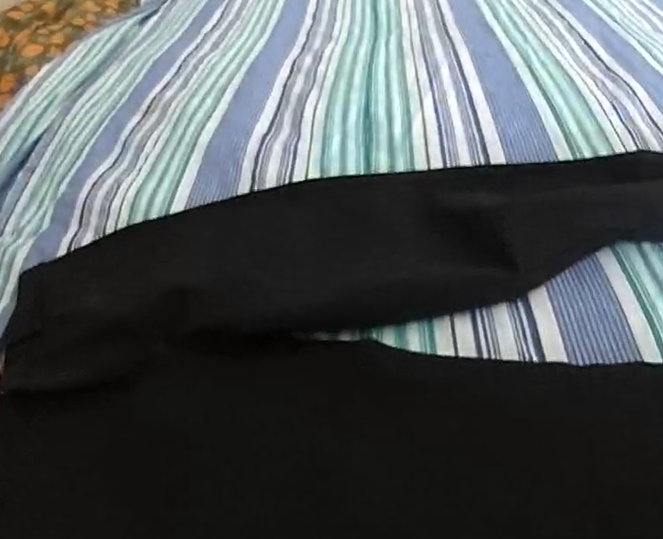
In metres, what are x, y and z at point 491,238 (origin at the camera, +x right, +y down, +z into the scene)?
(0.122, -0.027, 0.410)

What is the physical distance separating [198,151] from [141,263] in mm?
190

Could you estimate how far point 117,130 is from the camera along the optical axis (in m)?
0.70

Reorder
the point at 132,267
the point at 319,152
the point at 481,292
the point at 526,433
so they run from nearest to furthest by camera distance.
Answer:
the point at 526,433
the point at 481,292
the point at 132,267
the point at 319,152

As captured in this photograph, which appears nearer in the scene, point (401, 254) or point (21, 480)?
point (21, 480)

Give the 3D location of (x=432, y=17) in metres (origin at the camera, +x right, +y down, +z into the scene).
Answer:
(0.147, -0.433, 0.846)

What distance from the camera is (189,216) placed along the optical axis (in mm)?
514

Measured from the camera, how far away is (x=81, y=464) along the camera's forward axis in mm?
330

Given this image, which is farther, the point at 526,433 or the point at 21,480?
the point at 21,480

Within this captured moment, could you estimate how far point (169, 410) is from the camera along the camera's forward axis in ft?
1.13

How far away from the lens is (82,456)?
13.12 inches

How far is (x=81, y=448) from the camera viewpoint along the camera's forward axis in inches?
13.36

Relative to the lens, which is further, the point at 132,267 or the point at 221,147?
the point at 221,147

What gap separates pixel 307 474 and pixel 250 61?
2.261 ft

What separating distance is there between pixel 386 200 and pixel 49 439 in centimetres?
33.4

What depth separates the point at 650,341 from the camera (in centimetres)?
32.7

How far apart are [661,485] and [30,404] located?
44.8 centimetres

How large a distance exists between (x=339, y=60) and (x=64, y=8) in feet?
2.65

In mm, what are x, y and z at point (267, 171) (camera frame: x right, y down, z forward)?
(-67, -101, 554)

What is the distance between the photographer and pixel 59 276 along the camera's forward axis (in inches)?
19.37

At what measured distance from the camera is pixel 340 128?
0.59 meters

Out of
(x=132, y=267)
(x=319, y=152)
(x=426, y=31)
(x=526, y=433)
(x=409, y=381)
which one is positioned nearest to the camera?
(x=526, y=433)

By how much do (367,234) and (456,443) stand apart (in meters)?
0.21
